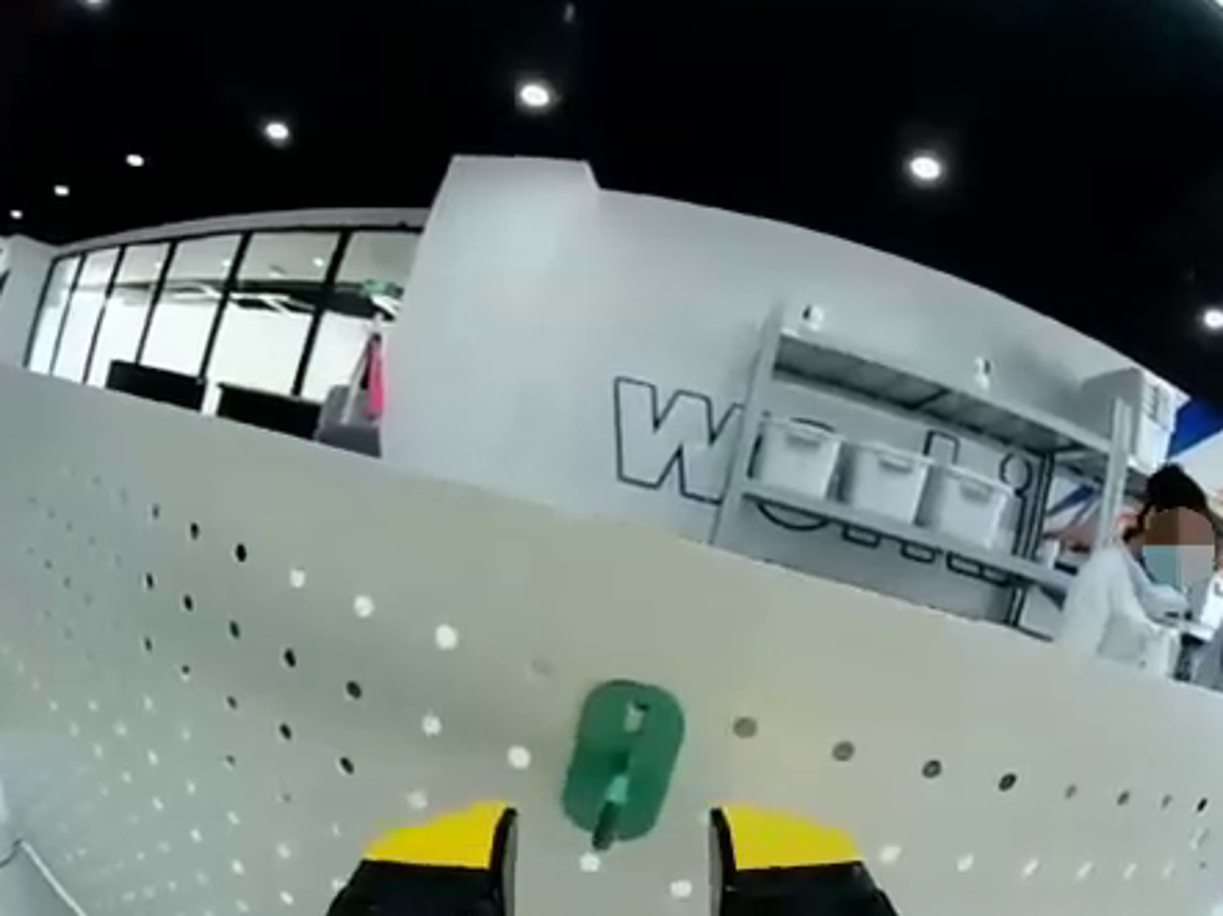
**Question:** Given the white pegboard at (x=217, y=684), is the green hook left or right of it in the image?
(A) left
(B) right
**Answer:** B

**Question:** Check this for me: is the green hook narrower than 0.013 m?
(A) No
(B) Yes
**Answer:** A

